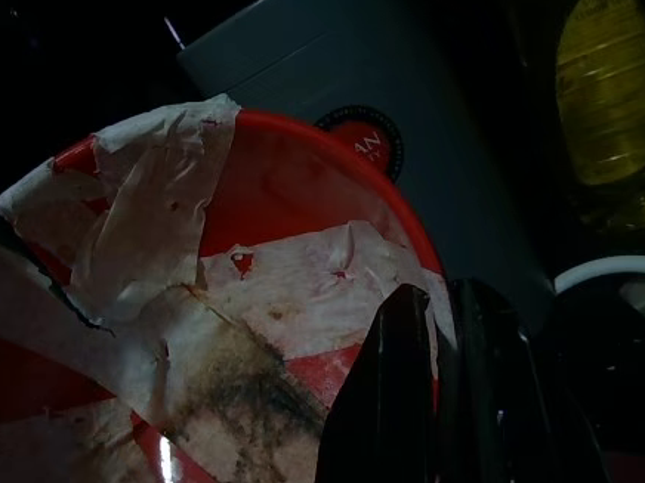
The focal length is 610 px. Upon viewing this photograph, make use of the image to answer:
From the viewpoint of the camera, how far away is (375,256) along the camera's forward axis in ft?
0.432

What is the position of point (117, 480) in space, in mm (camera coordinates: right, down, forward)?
(-52, 61, 161)

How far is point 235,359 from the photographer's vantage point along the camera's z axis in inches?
6.11

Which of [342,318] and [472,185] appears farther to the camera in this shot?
[472,185]

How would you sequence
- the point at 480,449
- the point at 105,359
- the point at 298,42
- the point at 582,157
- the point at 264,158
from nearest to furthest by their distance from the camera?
the point at 480,449 < the point at 264,158 < the point at 105,359 < the point at 298,42 < the point at 582,157

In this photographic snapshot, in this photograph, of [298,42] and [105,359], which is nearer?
[105,359]

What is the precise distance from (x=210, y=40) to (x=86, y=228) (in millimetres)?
150

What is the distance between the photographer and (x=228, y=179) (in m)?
0.140

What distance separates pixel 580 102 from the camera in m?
0.353

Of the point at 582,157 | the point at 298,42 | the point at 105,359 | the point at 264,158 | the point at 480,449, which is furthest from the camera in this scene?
the point at 582,157

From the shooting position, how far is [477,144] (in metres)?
0.304

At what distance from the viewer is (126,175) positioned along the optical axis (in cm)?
13.6

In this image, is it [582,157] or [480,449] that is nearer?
[480,449]

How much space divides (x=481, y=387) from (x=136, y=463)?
0.377ft

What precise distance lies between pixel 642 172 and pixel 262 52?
0.838 feet

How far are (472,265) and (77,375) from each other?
7.91 inches

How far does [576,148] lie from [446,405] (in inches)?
12.96

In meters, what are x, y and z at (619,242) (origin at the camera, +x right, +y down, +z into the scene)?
(0.194, 0.001, 0.375)

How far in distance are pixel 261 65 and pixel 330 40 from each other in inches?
1.30

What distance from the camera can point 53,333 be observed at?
15.9 centimetres

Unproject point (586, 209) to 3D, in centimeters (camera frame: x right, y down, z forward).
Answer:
(17.9, -2.2, 38.9)

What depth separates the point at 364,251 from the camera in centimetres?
13.4

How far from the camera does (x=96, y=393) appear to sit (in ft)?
0.546
